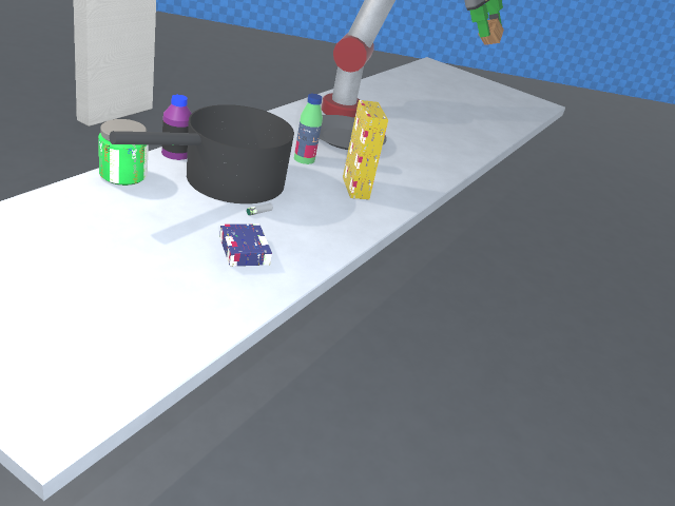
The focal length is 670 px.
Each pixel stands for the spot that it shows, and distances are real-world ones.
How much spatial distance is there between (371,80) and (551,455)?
46.15 inches

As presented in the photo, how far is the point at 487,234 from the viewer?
2.715 meters

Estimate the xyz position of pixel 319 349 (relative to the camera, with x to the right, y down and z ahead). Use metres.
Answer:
(-0.054, 0.280, 1.944)

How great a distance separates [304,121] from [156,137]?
14.30 inches

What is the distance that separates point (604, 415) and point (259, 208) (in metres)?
1.277

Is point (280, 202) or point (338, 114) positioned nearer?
point (280, 202)

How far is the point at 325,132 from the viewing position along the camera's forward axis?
5.261 ft

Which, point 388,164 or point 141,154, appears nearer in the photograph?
point 141,154

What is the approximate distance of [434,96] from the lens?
1989 millimetres

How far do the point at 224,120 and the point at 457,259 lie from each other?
53.77 inches

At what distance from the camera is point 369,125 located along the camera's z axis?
127.1 centimetres

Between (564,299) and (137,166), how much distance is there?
1.709 m

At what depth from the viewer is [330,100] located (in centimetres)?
170.0

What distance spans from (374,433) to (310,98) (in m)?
0.863

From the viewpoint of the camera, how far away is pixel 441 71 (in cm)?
222.2

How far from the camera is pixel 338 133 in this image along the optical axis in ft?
5.290

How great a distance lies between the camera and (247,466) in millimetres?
1557

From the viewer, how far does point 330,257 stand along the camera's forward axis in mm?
1159

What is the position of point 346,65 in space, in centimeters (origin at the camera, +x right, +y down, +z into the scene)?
(2.2, -45.5, 162.7)

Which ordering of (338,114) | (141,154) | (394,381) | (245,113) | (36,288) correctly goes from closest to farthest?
(36,288) < (141,154) < (245,113) < (338,114) < (394,381)

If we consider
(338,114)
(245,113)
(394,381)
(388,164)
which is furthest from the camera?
(394,381)

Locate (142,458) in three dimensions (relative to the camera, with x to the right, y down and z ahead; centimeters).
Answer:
(-44.3, 46.7, 152.4)
